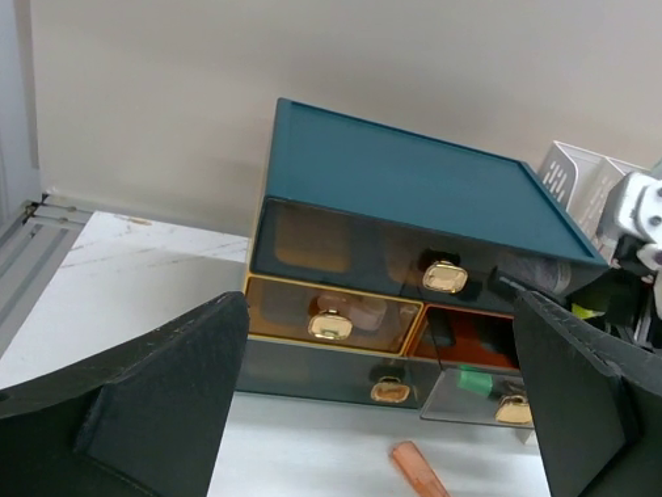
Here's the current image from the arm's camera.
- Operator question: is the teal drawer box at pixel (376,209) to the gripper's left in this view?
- yes
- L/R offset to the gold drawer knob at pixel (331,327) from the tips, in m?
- 0.053 metres left
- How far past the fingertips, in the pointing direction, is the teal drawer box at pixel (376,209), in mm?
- 217 millimetres
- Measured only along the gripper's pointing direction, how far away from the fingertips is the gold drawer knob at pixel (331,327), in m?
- 0.154 metres
